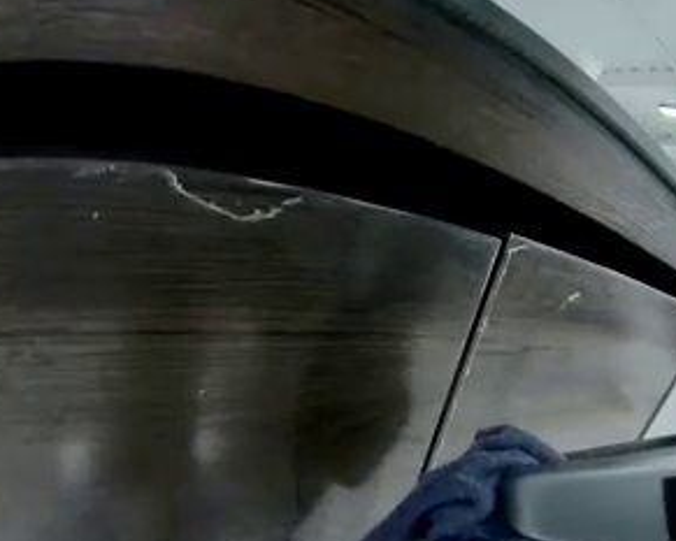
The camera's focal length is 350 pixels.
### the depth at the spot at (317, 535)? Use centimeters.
19.9 centimeters

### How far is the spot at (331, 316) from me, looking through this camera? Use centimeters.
15.8 centimeters

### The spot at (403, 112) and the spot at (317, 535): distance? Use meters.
0.248 meters

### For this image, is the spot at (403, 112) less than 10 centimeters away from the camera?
nope

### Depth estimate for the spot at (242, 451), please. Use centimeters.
16.6 centimeters

